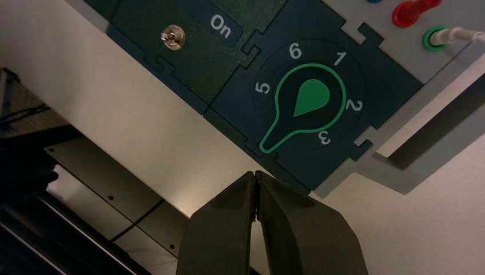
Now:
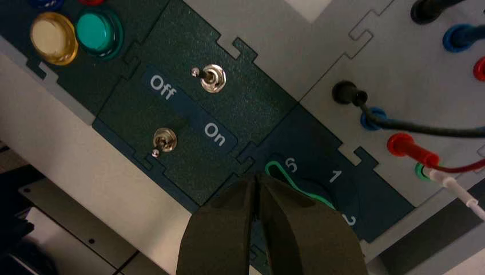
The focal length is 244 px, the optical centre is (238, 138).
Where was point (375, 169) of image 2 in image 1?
[380, 46]
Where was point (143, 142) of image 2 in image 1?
[153, 42]
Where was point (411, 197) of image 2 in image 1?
[419, 74]
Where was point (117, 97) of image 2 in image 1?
out of view
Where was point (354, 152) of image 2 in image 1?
[358, 29]
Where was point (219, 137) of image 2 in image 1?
[225, 28]
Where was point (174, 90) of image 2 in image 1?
out of view
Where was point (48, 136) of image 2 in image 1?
[67, 79]
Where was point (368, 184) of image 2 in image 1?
[373, 64]
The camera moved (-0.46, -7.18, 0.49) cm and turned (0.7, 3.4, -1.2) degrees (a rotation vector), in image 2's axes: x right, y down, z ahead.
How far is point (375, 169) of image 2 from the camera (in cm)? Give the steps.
In image 1: (380, 46)
Lens distortion: small
Without the rotation = (380, 46) rotated by (-0.7, -3.4, 1.2) degrees = (362, 55)
Disparity in y = 55 - 169 = -114 px
Pixels from centre = 55 - 138 = -83 px
Depth = (focal length * move down - pixels from centre * move ahead) / disparity = (244 * (-7.18) - (-83) * 0.49) / (-114) = (-1751.92 - (-40.67)) / (-114) = -1711.25 / (-114) = 15.0 cm
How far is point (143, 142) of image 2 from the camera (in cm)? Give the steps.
In image 1: (153, 42)
Lens distortion: small
Without the rotation = (153, 42) rotated by (-0.7, -3.4, 1.2) degrees = (139, 41)
Disparity in y = 41 - 142 = -101 px
Pixels from centre = 41 - 138 = -97 px
Depth = (focal length * move down - pixels from centre * move ahead) / disparity = (244 * (-7.18) - (-97) * 0.49) / (-101) = (-1751.92 - (-47.53)) / (-101) = -1704.39 / (-101) = 16.9 cm
